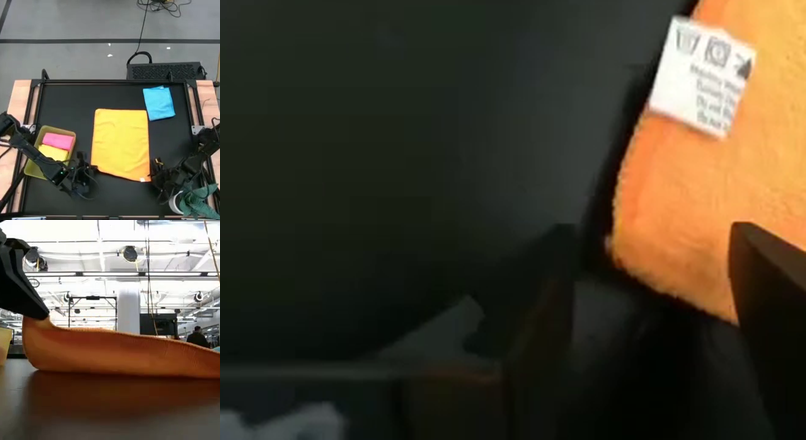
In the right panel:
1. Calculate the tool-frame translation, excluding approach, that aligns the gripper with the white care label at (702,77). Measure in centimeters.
1.2 cm to the right, 2.9 cm up
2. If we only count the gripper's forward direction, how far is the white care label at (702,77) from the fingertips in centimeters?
2.0 cm
